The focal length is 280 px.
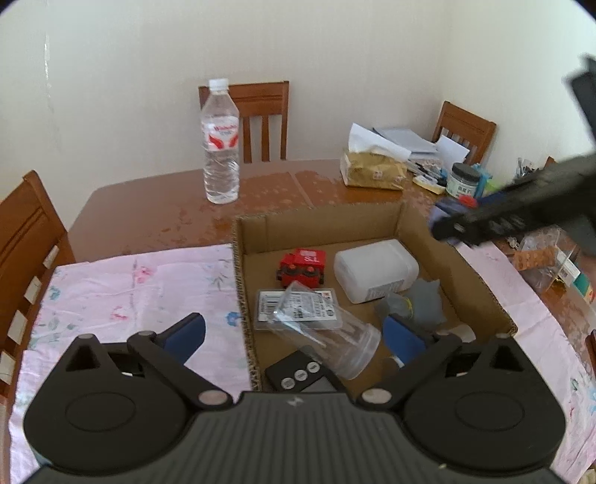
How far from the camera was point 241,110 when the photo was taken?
106.0 cm

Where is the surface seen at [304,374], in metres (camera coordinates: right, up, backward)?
(0.008, -0.110, -0.228)

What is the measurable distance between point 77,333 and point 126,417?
315 mm

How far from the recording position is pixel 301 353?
243 mm

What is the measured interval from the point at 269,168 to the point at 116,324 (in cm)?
46.0

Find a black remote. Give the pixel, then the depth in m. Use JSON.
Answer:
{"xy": [301, 376], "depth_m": 0.226}

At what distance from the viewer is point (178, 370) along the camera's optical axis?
7.0 centimetres

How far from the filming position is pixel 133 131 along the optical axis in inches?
39.55

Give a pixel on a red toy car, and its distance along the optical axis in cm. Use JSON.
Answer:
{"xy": [302, 264], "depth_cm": 31.2}

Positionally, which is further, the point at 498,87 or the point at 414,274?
the point at 498,87

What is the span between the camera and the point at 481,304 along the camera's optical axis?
251 millimetres

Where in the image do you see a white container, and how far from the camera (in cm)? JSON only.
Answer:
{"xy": [376, 273], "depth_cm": 29.1}

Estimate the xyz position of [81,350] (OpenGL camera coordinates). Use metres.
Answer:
(-0.073, -0.035, -0.070)

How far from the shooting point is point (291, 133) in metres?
1.241

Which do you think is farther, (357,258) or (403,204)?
(403,204)

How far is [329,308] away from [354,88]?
125.7cm

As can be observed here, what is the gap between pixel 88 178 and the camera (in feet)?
3.431

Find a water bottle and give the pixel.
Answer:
(221, 149)

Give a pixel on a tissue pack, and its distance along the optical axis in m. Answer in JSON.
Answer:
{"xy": [374, 169], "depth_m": 0.533}

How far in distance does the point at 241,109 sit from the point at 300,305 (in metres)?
1.042

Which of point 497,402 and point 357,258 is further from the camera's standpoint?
point 357,258

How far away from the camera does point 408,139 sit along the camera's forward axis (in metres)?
1.208

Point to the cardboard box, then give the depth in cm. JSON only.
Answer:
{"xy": [376, 219], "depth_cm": 38.7}
